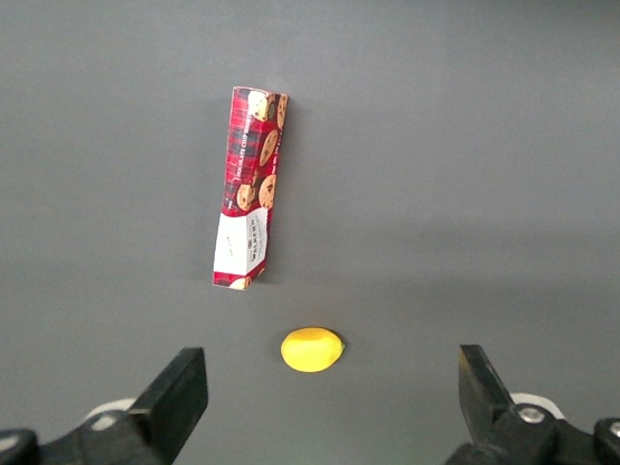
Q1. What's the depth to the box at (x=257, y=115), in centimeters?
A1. 47 centimeters

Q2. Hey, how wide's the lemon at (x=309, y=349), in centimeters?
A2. 6 centimeters

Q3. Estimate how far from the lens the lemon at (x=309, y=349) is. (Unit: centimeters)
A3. 57 centimeters

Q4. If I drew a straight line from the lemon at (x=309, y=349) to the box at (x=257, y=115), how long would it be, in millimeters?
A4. 304 millimeters

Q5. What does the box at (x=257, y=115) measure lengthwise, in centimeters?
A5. 23 centimeters

